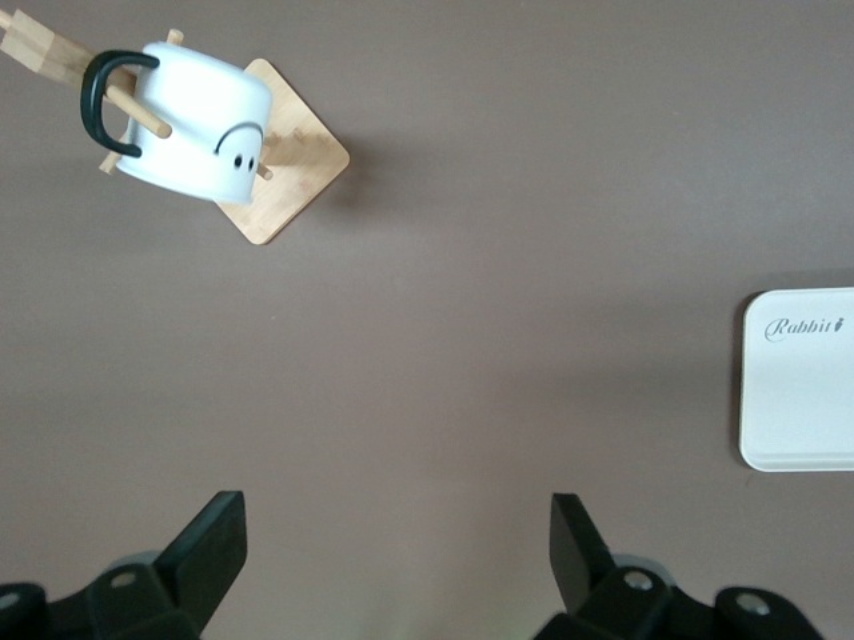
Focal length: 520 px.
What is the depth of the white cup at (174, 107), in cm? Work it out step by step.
Physical size ≈ 9.0 cm
Opposite edges: (155, 185), (189, 49)
Size in the image = √((189 - 155)² + (185 - 49)²) = 140 px
Distance from the camera = focal length × physical size / size in the image = 520 × 9.0 / 140 = 33.4 cm
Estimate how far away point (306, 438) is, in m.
0.667
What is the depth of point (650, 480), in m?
0.644
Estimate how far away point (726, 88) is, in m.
0.575
